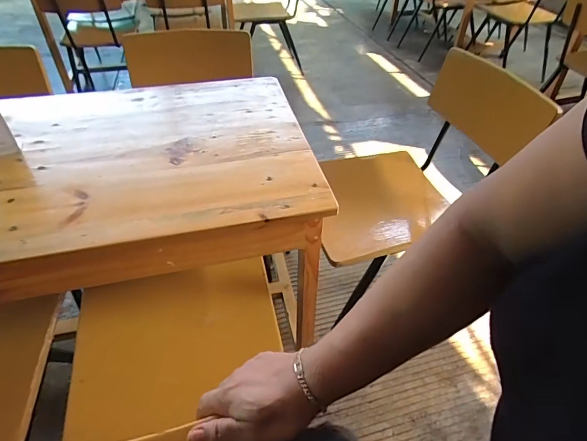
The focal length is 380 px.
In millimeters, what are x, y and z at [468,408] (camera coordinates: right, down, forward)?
(506, 537, 1122)

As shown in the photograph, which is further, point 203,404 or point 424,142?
point 424,142

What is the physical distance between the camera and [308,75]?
107.83 inches

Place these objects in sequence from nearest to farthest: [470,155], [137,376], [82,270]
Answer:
1. [82,270]
2. [137,376]
3. [470,155]

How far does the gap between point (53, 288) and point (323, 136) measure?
1668 mm

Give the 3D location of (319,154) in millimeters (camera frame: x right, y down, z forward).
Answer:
(145, -369, 2033)

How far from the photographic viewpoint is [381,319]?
1.143ft

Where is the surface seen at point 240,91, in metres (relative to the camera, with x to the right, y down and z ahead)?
(-0.142, -0.351, 0.991)

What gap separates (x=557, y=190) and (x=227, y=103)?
80.8 cm

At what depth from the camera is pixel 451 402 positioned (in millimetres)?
1133

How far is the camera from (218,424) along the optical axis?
349mm

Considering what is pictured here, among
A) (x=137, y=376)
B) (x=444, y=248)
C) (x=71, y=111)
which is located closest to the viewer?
(x=444, y=248)

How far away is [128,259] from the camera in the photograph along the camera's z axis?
65.9cm

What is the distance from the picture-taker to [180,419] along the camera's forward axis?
2.543 ft

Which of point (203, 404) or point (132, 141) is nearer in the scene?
point (203, 404)

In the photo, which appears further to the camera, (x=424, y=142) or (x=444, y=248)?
(x=424, y=142)

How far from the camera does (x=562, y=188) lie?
277 mm

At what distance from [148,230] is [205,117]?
0.38m

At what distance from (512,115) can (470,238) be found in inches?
47.59

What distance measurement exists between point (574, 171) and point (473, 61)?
0.99m

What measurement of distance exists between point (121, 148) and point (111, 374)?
0.46m

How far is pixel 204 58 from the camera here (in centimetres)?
130.4

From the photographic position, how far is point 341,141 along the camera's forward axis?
6.850 feet
